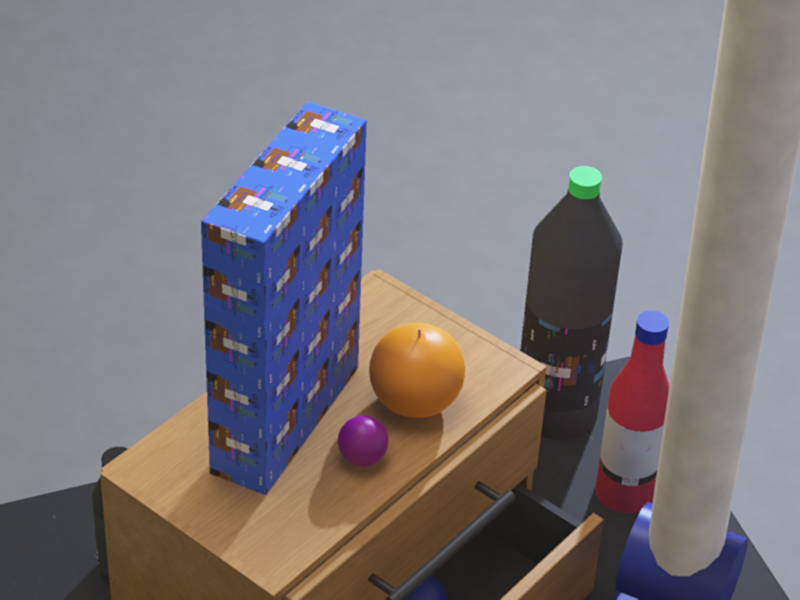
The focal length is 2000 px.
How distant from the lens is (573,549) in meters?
1.808

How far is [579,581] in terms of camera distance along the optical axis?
1.859 metres

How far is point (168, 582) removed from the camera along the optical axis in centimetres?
169.7

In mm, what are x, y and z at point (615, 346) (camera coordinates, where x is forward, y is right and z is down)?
(3347, 361, 78)

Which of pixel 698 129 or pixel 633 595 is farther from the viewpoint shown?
pixel 698 129

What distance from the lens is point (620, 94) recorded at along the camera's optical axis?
3892 millimetres

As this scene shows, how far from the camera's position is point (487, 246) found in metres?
3.530

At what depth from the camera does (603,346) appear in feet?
6.565

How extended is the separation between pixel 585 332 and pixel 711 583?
12.62 inches

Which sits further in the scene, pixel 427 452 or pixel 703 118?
pixel 703 118

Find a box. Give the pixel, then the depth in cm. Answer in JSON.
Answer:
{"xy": [283, 294], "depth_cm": 155.7}

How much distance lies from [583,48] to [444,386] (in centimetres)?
239.8

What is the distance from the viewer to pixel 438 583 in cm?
182.2

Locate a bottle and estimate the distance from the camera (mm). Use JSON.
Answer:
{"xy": [572, 304], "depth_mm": 1940}

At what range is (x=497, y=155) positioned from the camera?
3729mm

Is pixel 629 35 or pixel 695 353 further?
pixel 629 35

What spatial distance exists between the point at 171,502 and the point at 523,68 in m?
2.410

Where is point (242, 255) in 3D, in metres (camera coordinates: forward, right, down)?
(1.504, -0.119, -0.034)

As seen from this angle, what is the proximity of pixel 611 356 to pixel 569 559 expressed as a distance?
1536 mm
